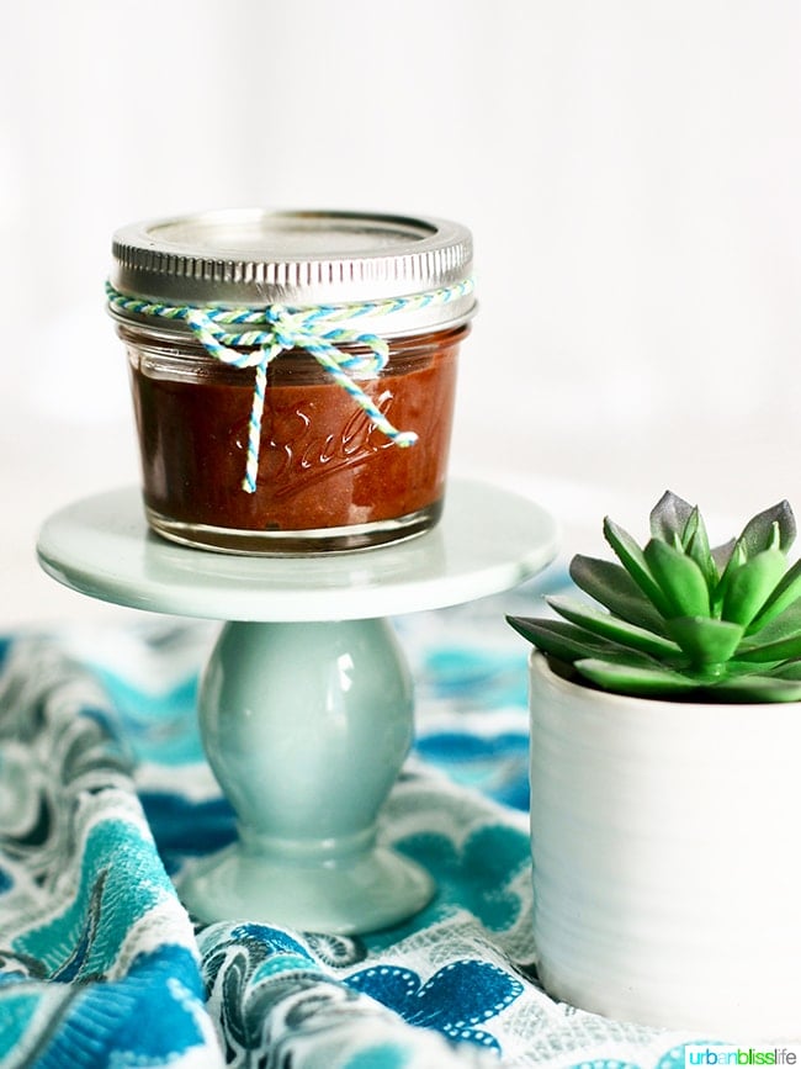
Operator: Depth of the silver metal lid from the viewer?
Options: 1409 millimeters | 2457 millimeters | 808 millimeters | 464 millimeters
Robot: 464 millimeters
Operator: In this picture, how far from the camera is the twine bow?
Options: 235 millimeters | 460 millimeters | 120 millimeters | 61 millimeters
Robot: 460 millimeters
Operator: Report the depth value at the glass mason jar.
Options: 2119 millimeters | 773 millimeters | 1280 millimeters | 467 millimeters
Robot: 467 millimeters
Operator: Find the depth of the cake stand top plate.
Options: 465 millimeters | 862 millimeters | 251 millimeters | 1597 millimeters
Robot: 465 millimeters
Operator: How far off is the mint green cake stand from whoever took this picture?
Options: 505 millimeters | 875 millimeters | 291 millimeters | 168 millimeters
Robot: 505 millimeters
